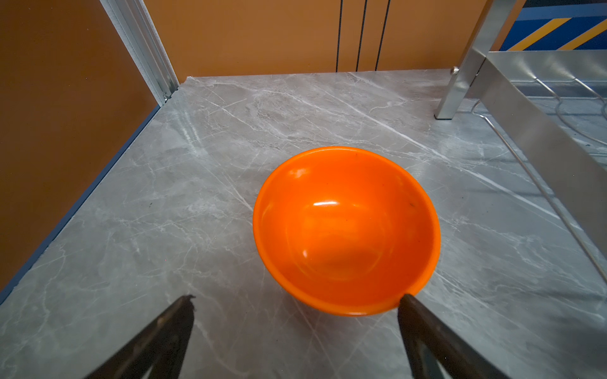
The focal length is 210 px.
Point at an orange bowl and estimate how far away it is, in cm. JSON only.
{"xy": [345, 230], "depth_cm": 16.1}
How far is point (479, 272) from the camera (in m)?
0.158
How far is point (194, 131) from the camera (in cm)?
29.4
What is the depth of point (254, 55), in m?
0.393
